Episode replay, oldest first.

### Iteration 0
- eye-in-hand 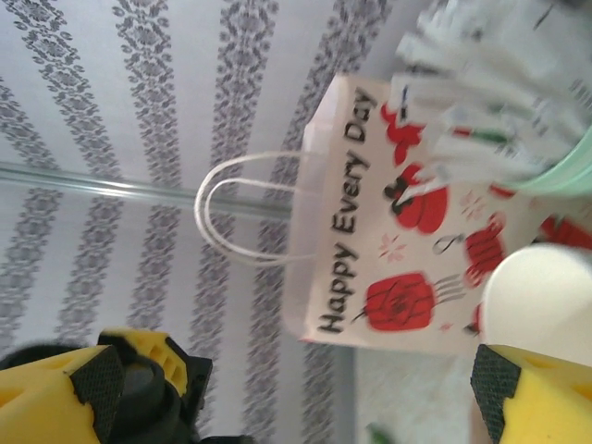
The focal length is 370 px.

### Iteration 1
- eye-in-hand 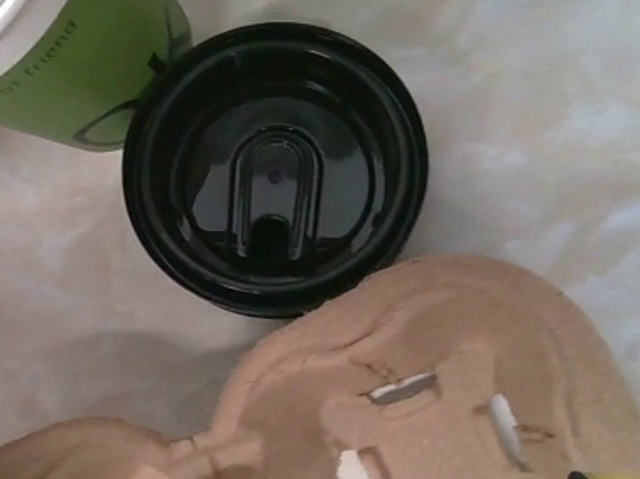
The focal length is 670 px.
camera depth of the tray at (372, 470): 8 inches
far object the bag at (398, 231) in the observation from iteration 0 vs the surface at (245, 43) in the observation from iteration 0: The surface at (245, 43) in the observation from iteration 0
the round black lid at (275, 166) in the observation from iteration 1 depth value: 8 inches
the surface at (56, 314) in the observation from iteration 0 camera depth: 30 inches
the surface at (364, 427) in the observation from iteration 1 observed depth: 8 inches
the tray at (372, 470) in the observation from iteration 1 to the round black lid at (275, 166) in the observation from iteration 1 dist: 4 inches
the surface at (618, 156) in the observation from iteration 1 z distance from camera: 8 inches
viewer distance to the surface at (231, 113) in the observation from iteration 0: 25 inches
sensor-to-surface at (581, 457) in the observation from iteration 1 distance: 7 inches
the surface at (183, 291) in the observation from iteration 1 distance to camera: 9 inches
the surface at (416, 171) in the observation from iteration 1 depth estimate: 8 inches
